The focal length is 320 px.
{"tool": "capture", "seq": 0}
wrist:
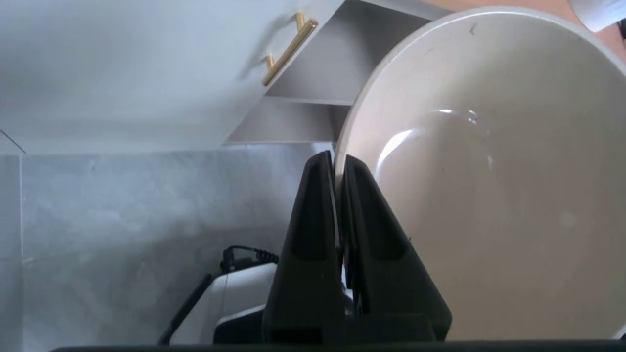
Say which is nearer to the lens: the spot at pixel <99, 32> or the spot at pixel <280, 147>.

spot at pixel <99, 32>

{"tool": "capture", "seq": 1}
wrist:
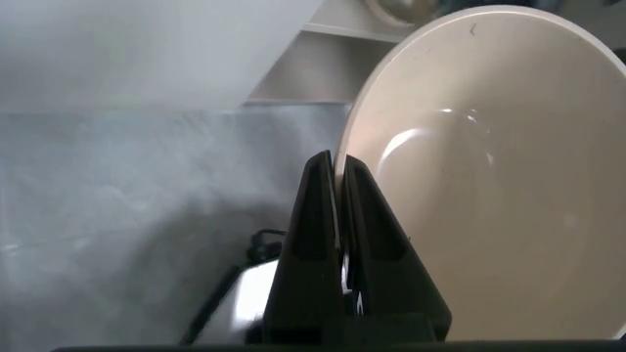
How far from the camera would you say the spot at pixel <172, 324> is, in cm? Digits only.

66.7

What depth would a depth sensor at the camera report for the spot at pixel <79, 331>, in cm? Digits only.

59.3

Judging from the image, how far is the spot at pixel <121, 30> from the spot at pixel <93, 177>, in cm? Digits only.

40.9

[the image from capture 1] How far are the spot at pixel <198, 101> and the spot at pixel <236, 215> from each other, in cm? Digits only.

28.7

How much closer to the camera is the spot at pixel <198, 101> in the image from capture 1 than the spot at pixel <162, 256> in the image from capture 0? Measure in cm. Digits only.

24.0

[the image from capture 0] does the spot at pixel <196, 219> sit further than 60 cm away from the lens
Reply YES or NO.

YES

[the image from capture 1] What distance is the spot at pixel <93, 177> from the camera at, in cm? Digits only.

62.5

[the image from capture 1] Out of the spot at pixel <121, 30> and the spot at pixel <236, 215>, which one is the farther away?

spot at pixel <236, 215>

